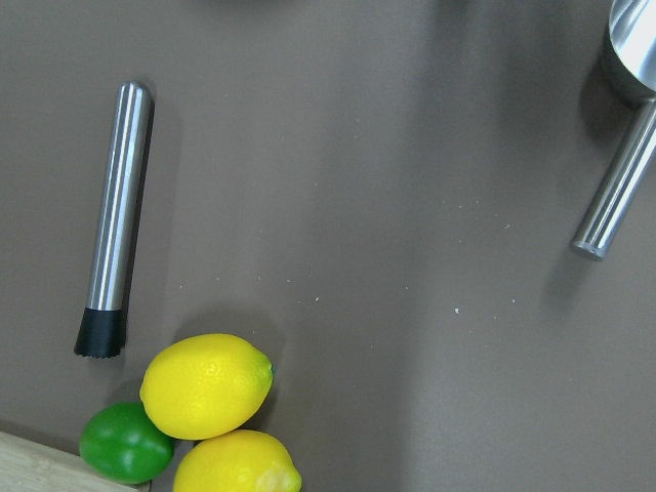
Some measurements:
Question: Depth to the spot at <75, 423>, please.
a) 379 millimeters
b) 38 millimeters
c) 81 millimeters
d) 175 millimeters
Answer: a) 379 millimeters

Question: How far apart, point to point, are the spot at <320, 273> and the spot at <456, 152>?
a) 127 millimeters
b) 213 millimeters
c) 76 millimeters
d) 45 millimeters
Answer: a) 127 millimeters

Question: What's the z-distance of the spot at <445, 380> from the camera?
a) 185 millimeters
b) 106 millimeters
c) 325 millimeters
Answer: c) 325 millimeters

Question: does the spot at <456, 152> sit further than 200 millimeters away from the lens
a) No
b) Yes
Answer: b) Yes

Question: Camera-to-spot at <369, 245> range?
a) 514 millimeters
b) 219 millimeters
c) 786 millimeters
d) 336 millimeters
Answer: d) 336 millimeters

